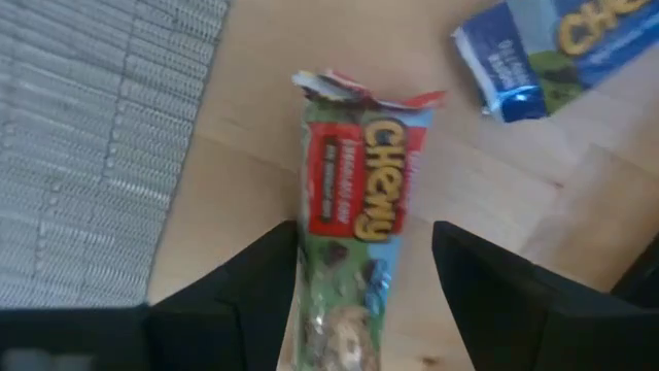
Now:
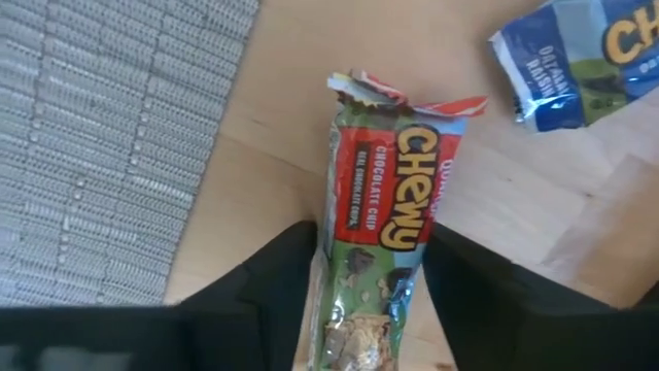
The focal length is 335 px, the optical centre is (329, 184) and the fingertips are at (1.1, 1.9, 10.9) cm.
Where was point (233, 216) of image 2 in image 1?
[211, 216]
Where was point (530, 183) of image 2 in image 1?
[502, 174]
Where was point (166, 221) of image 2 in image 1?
[144, 223]
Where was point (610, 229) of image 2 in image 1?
[582, 218]
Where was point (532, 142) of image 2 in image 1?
[501, 134]
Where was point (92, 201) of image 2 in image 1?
[68, 206]
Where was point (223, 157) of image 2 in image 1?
[199, 157]
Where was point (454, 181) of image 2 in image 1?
[427, 175]
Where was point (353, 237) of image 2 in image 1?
[327, 230]
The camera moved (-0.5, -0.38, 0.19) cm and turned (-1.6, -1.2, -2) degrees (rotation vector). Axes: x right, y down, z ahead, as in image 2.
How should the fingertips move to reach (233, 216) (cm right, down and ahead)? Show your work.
Same point in image 1: (211, 216)
Lens distortion: small
Corrected for the turn = (211, 216) rotated by (1.6, 1.2, 2) degrees = (218, 202)
Shift in x = 218 - 233 = -15 px
Pixels from centre = 218 - 329 = -111 px
Depth = (focal length * move right - pixels from centre * move ahead) / shift = (335 * (-0.5) - (-111) * 0.19) / (-15) = (-167.5 - (-21.09)) / (-15) = -146.41 / (-15) = 9.8 cm
Right of the camera = (x - centre x) * depth / focal length = (233 - 329) * 9.8 / 335 = -2.8 cm
Down from the camera = (y - centre y) * depth / focal length = (216 - 184) * 9.8 / 335 = 0.9 cm
From the fingertips = (right, down, depth) - fingertips = (-2.8, 0.9, 9.8) - (1.1, 1.9, 10.9) = (-3.9, -1.0, -1.1) cm
Would the fingertips close on that exact spot? maybe
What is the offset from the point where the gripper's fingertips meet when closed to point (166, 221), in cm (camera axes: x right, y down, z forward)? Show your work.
Same point in image 1: (144, 223)
Lens distortion: small
Corrected for the turn = (144, 223) rotated by (1.6, 1.2, 2) degrees = (152, 207)
Shift in x = 152 - 166 = -14 px
Pixels from centre = 152 - 329 = -177 px
Depth = (focal length * move right - pixels from centre * move ahead) / shift = (335 * (-0.5) - (-177) * 0.19) / (-14) = (-167.5 - (-33.63)) / (-14) = -133.87 / (-14) = 9.6 cm
Right of the camera = (x - centre x) * depth / focal length = (166 - 329) * 9.6 / 335 = -4.7 cm
Down from the camera = (y - centre y) * depth / focal length = (221 - 184) * 9.6 / 335 = 1.1 cm
From the fingertips = (right, down, depth) - fingertips = (-4.7, 1.1, 9.6) - (1.1, 1.9, 10.9) = (-5.8, -0.8, -1.3) cm
Would the fingertips close on that exact spot? no
